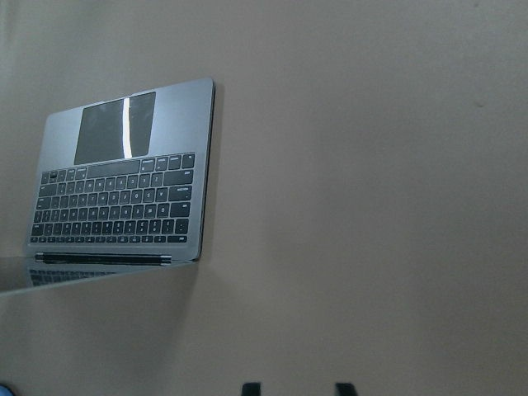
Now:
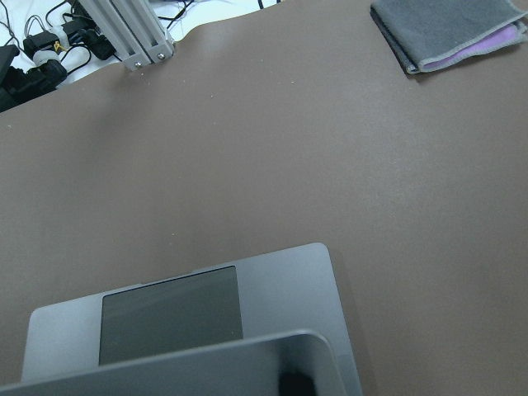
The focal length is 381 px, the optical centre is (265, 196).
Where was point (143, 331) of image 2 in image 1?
[101, 131]
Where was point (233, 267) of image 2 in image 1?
[155, 93]
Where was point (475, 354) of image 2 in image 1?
[280, 160]
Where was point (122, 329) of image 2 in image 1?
[90, 130]
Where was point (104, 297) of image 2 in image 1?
[84, 109]
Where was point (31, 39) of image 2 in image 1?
out of view
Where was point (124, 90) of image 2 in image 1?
out of view
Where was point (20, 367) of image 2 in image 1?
[40, 150]
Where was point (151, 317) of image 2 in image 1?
[105, 123]
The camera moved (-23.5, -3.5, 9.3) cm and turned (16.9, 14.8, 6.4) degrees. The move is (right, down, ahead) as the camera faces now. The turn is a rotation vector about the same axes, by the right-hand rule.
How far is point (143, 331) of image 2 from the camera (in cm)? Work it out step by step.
Match in image 1: (101, 131)
Lens distortion: small
Without the rotation = (101, 131) rotated by (-16.9, -14.8, -6.4) degrees = (-35, 271)
Disparity in x = -35 − 143 = -178 px
Pixels from centre = -35 − 265 = -300 px
Depth = (focal length × move right − pixels from centre × move ahead) ÷ disparity = (381 × (-23.5) − (-300) × 9.3) ÷ (-178) = (-8953.5 − (-2790)) ÷ (-178) = -6163.5 ÷ (-178) = 34.6 cm
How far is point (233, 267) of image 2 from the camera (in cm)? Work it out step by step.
Match in image 1: (155, 93)
Lens distortion: small
Without the rotation = (155, 93) rotated by (-16.9, -14.8, -6.4) degrees = (37, 223)
Disparity in x = 37 − 233 = -196 px
Pixels from centre = 37 − 265 = -228 px
Depth = (focal length × move right − pixels from centre × move ahead) ÷ disparity = (381 × (-23.5) − (-228) × 9.3) ÷ (-196) = (-8953.5 − (-2120.4)) ÷ (-196) = -6833.1 ÷ (-196) = 34.9 cm
